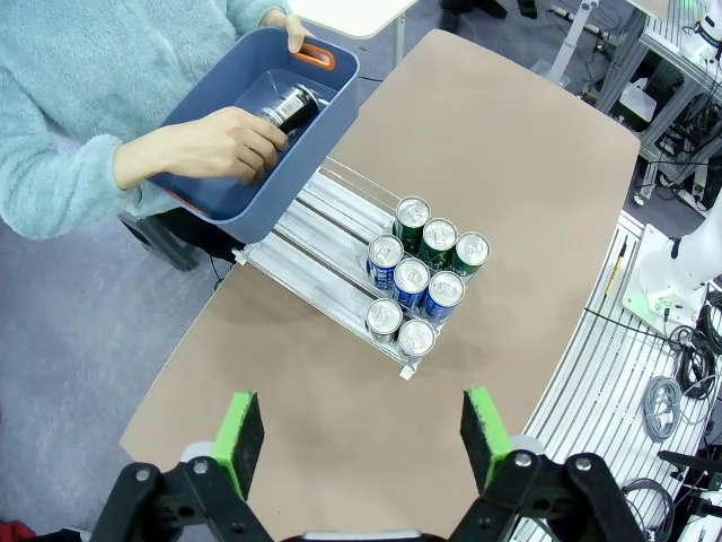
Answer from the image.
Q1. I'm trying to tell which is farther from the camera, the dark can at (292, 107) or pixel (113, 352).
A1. pixel (113, 352)

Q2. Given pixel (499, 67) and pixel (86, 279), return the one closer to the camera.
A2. pixel (499, 67)

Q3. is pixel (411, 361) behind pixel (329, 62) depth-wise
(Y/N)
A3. Y

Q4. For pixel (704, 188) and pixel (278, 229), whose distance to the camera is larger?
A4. pixel (704, 188)

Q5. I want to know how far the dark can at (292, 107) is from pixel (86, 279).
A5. 175.5 cm

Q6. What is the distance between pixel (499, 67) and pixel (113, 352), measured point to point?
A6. 182.4 cm

